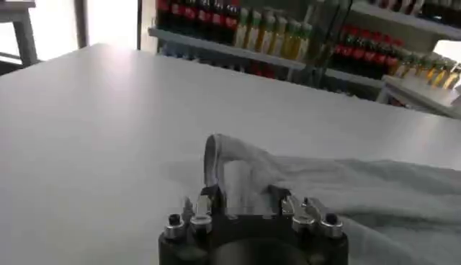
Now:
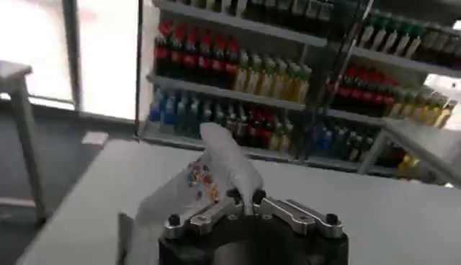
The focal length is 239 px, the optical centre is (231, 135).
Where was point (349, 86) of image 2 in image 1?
[350, 44]
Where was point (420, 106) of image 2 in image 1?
[426, 69]
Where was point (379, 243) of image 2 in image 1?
[354, 128]
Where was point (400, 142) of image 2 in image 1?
[400, 96]
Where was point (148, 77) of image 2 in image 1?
[150, 29]
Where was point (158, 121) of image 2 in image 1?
hidden
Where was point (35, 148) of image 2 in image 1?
hidden
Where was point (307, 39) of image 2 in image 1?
out of view
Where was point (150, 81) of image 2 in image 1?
[152, 34]
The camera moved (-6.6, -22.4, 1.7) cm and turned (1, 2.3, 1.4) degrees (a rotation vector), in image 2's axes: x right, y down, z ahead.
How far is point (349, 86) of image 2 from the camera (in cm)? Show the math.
Same point in image 1: (350, 44)
Lens distortion: small
Without the rotation = (350, 44) rotated by (-1, -2.3, -1.4) degrees = (335, 48)
Parallax in y = 48 - 86 = -38 px
Pixels from centre = 48 - 135 = -87 px
Depth = (focal length * move down - pixels from centre * move ahead) / parallax = (239 * (-22.4) - (-87) * 1.7) / (-38) = (-5353.6 - (-147.9)) / (-38) = -5205.7 / (-38) = 137.0 cm
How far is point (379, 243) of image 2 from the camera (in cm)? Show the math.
Same point in image 1: (354, 128)
Lens distortion: small
Without the rotation = (354, 128) rotated by (-1, -2.3, -1.4) degrees = (342, 129)
Parallax in y = 129 - 243 = -114 px
Pixels from centre = 129 - 135 = -6 px
Depth = (focal length * move down - pixels from centre * move ahead) / parallax = (239 * (-22.4) - (-6) * 1.7) / (-114) = (-5353.6 - (-10.2)) / (-114) = -5343.4 / (-114) = 46.9 cm
